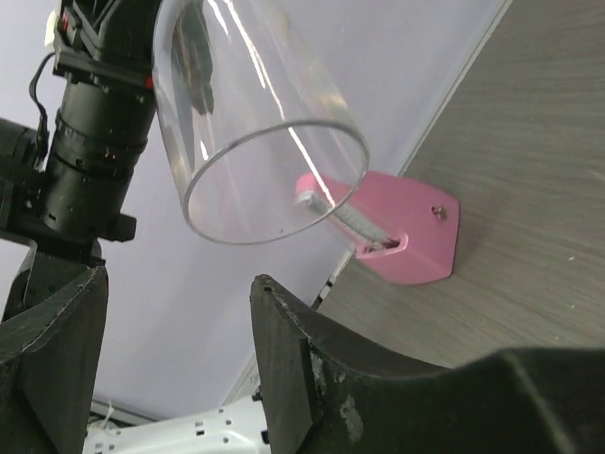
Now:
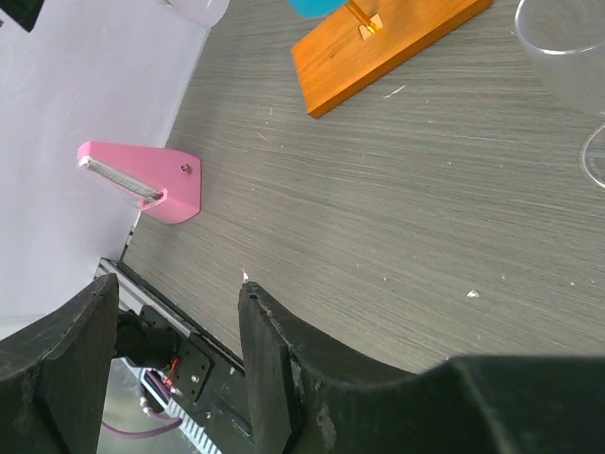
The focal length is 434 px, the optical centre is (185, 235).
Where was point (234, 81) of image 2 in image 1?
[538, 95]
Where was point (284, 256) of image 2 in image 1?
out of view
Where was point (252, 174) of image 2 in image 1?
[571, 234]
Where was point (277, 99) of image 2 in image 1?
out of view
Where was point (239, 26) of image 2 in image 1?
[557, 17]
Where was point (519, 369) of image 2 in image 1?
on the gripper
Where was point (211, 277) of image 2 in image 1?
hidden
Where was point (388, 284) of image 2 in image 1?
out of view
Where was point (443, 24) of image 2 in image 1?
out of view
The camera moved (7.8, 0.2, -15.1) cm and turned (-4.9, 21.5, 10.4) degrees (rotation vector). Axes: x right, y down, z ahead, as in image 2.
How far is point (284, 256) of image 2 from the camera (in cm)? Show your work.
Match in image 1: out of view, so can't triangulate
Depth by eye ≈ 55.8 cm
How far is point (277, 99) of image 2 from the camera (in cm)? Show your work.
Match in image 1: out of view, so can't triangulate
Depth by eye ≈ 63.1 cm
